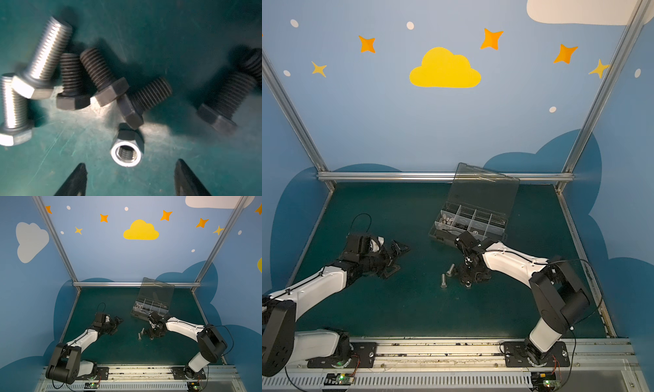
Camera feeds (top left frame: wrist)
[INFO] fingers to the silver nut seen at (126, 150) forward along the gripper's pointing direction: 2 centimetres
